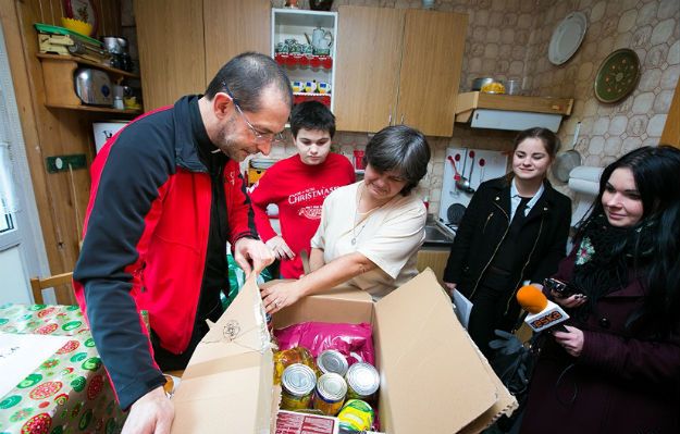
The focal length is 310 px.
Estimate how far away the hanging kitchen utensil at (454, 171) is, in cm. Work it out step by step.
Endpoints: (450, 153), (456, 190)
Actual span ~ 32.9 cm
Apparent span = sqrt((456 - 450)**2 + (190 - 153)**2) = 37 px
Distance = focal length * actual span / apparent span = 310 * 32.9 / 37 = 275.6 cm
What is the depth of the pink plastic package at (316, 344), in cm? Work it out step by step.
Endpoints: (275, 341), (373, 344)
Actual span ~ 29.5 cm
Apparent span = sqrt((373 - 275)**2 + (344 - 341)**2) = 98 px
Distance = focal length * actual span / apparent span = 310 * 29.5 / 98 = 93.3 cm
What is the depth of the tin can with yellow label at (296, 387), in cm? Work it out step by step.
Endpoints: (298, 363), (298, 410)
Actual span ~ 10.6 cm
Apparent span = 410 - 363 = 47 px
Distance = focal length * actual span / apparent span = 310 * 10.6 / 47 = 69.9 cm
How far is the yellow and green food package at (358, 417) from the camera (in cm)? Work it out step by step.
Endpoints: (337, 415), (374, 415)
Actual span ~ 8.0 cm
Apparent span = 374 - 337 = 37 px
Distance = focal length * actual span / apparent span = 310 * 8.0 / 37 = 67.0 cm
